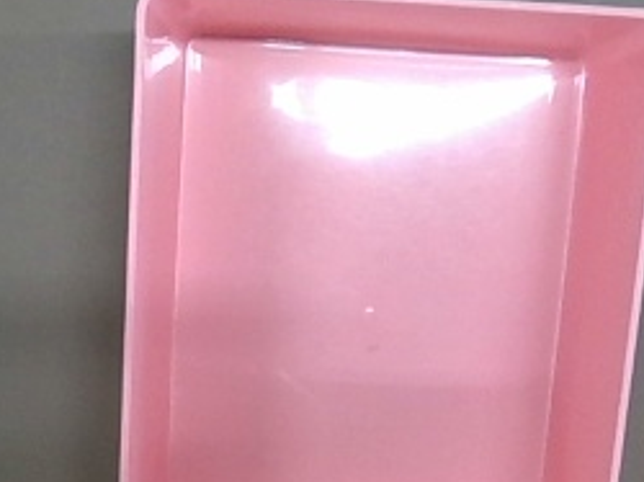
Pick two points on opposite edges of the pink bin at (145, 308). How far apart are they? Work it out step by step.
Physical span: about 24.4 cm
Edges: (128, 313), (635, 344)
Span in the image = sqrt((635 - 128)^2 + (344 - 313)^2) = 508 px
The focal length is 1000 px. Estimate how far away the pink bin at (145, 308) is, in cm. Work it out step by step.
Distance from the camera = focal length * physical span / span in the image = 1000 * 24.4 / 508 = 48.0 cm
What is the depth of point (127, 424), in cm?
48.5
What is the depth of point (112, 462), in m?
0.588
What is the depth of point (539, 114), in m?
0.544
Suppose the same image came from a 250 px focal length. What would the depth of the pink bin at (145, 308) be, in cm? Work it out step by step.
Distance from the camera = focal length * physical span / span in the image = 250 * 24.4 / 508 = 12.0 cm
